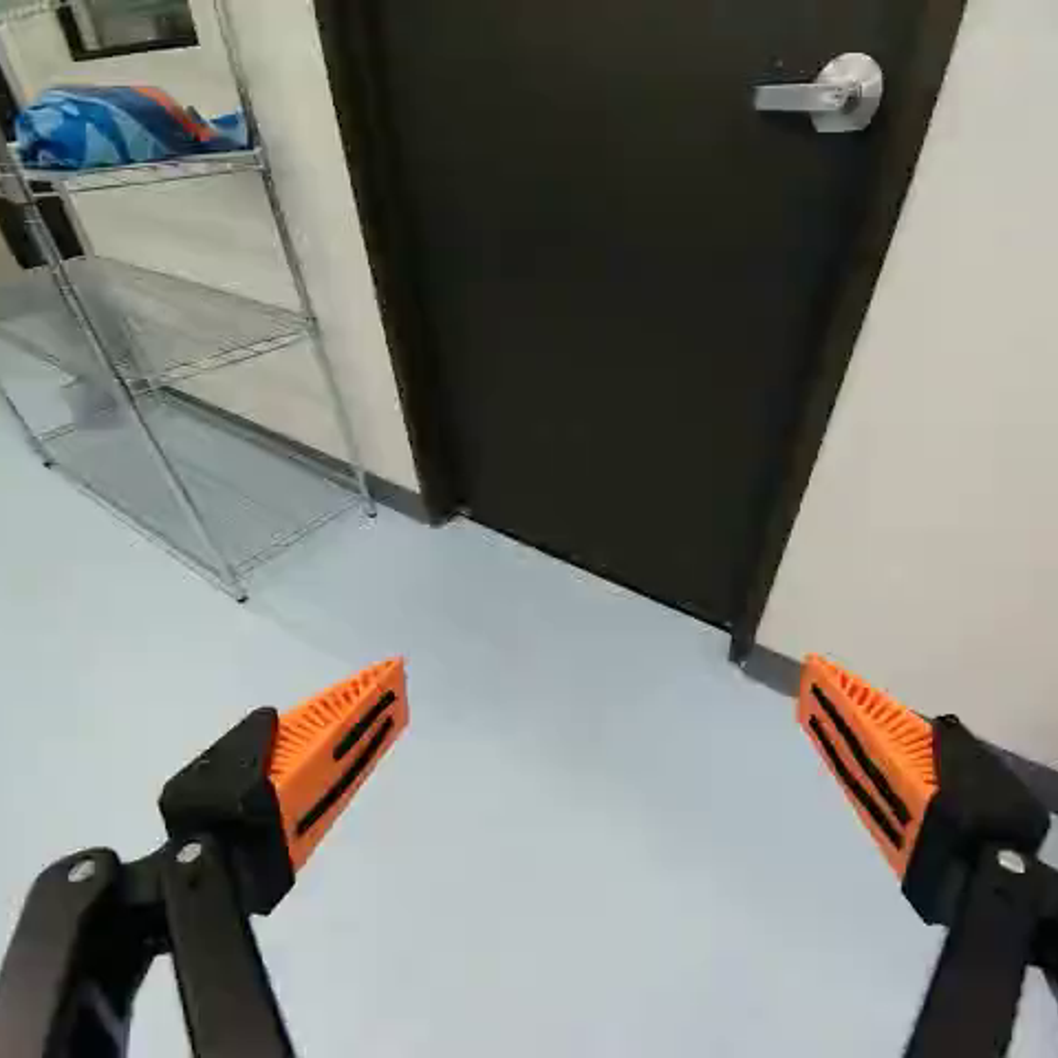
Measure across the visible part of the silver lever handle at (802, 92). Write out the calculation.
Physical size ≈ 14.3 cm
Opposite edges: (754, 92), (880, 92)
Size in the image = 880 − 754 = 126 px
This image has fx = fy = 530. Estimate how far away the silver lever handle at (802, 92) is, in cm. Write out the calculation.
Distance from the camera = focal length × physical size ÷ size in the image = 530 × 14.3 ÷ 126 = 60.2 cm
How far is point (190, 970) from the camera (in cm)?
8.5
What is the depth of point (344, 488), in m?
1.673
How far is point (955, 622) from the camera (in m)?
0.856
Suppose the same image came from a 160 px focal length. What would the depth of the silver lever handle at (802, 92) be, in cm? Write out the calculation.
Distance from the camera = focal length × physical size ÷ size in the image = 160 × 14.3 ÷ 126 = 18.2 cm
